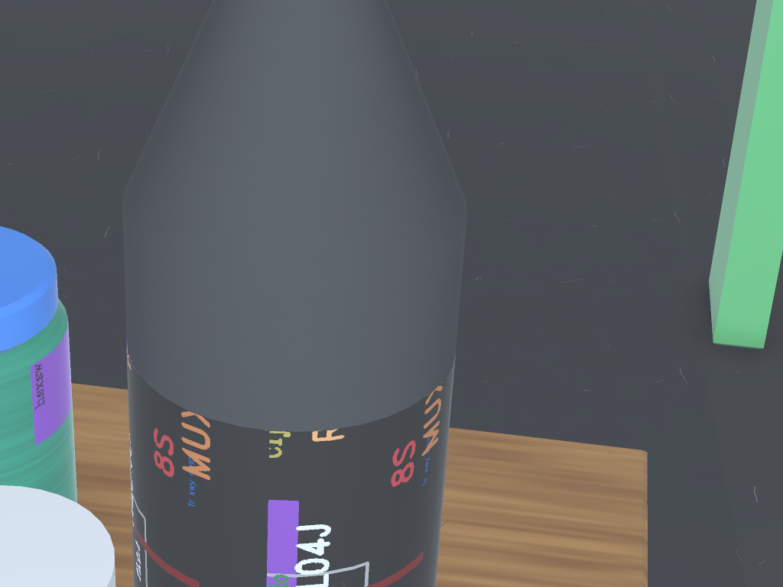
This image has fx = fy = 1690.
So which is further, the spot at (307, 549) or the spot at (661, 534)?
spot at (661, 534)
Say whether the spot at (125, 521) is located less than 140 centimetres from the camera that shot this. Return a boolean.
true
I'd like the distance from the camera to the spot at (446, 580). (in centimeters) Digits only.
55.2
Is the spot at (296, 462) nearer the camera than the spot at (635, 407), or is it the reverse?
spot at (296, 462)
What distance separates the spot at (180, 50) from the camera, in centimeters? Digits only.
249.1
